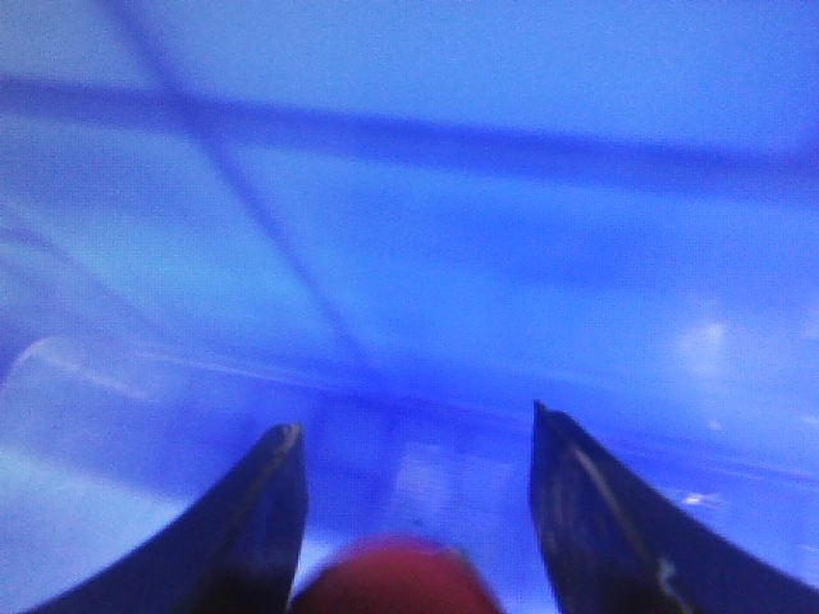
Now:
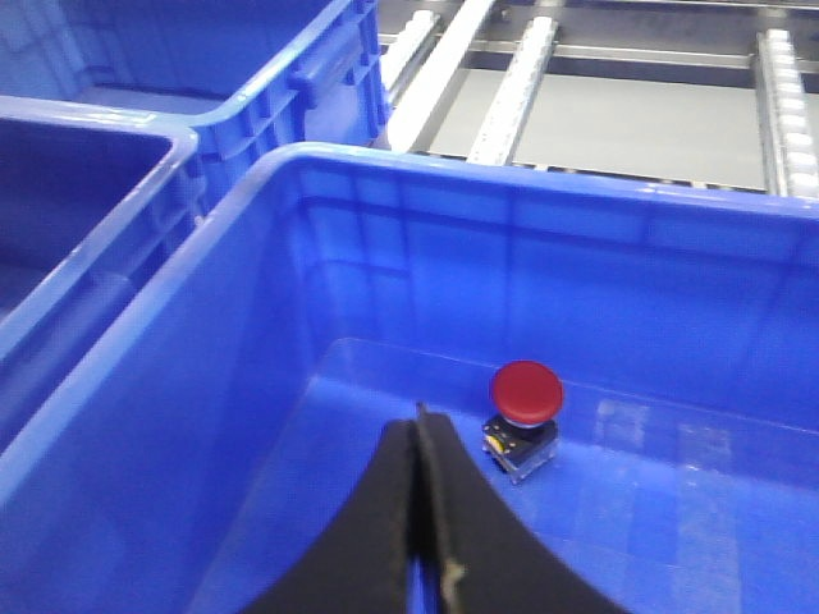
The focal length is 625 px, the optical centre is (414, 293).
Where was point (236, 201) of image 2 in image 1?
out of view
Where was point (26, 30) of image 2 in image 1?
out of view
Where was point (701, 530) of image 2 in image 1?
out of view
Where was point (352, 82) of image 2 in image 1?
out of view
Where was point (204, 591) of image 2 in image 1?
out of view
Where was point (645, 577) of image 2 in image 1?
out of view
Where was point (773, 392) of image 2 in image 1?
out of view
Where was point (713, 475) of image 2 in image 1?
out of view
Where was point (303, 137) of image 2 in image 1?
out of view
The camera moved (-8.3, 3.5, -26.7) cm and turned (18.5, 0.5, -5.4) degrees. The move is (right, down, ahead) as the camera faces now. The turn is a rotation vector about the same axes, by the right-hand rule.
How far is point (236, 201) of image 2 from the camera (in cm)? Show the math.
In image 1: out of view, so can't triangulate
Depth by eye ≈ 31.6 cm
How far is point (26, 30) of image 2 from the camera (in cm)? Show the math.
In image 1: out of view, so can't triangulate
Depth by eye ≈ 67.2 cm
